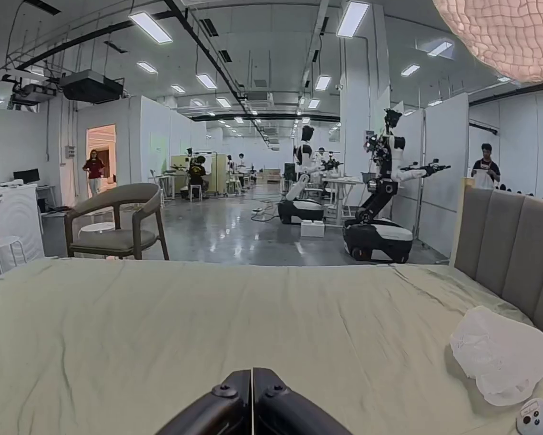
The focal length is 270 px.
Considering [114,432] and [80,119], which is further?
[80,119]

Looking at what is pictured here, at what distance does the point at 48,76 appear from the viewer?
4.80 m

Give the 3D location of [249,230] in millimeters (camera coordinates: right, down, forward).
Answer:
(-323, 180, 3902)

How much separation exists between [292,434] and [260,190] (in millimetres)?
7348

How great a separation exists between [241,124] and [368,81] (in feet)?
12.12

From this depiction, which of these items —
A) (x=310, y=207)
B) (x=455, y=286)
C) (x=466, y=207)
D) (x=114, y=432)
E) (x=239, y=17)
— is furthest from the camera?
(x=239, y=17)

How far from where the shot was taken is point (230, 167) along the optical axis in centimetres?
740.9

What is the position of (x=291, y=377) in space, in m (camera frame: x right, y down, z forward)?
(0.039, 0.280, 0.421)

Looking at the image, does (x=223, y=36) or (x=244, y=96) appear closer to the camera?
(x=223, y=36)

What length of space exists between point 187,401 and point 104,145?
792.6 cm

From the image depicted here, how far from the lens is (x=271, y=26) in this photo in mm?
5922

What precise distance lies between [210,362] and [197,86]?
27.544ft

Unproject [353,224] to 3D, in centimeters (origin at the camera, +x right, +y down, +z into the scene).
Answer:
(81.0, 6.1, 262.3)

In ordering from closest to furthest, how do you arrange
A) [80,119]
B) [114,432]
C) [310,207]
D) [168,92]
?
[114,432], [310,207], [80,119], [168,92]

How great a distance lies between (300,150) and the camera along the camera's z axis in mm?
4006

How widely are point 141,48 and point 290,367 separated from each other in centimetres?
815.1

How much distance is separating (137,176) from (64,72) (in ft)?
12.08

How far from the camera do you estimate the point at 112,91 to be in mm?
5908

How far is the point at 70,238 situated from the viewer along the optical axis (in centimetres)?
139.5

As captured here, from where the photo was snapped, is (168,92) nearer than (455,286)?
No

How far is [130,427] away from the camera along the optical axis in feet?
0.91

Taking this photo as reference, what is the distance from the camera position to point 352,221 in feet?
8.88

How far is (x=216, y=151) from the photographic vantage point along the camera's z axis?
7469 millimetres
